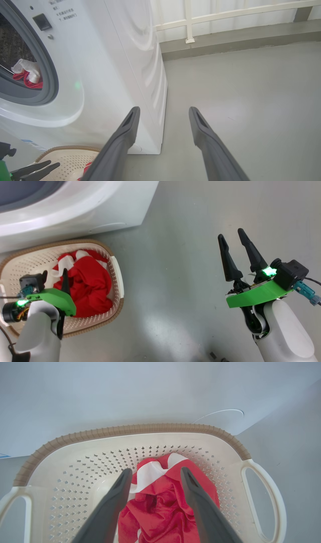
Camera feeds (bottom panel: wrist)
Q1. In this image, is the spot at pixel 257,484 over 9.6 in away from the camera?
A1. yes

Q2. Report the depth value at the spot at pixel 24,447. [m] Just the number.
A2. 0.161

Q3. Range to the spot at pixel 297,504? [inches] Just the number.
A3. 14.5

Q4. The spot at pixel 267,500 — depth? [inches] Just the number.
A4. 14.2

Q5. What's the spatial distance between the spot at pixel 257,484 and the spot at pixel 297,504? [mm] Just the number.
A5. 158

